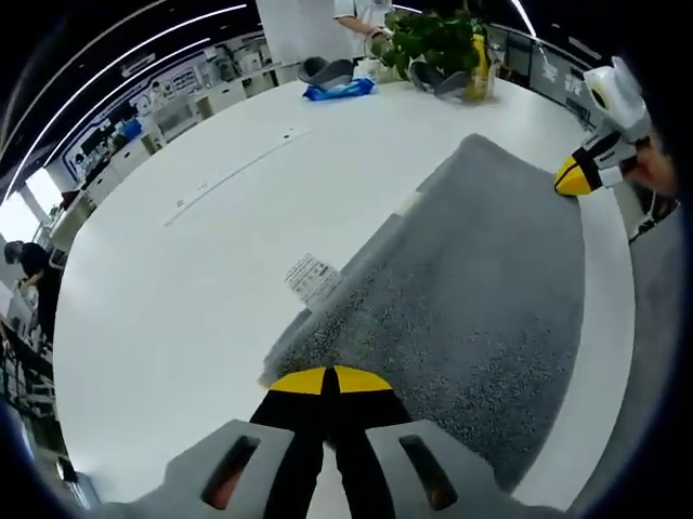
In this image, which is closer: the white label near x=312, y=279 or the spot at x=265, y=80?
white label near x=312, y=279

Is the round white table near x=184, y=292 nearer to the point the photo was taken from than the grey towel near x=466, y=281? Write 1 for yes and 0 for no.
0

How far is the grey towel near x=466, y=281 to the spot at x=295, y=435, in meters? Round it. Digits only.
0.13

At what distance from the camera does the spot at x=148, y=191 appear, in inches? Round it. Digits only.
14

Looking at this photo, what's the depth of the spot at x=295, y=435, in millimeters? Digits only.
56

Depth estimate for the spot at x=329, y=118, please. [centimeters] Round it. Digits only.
37

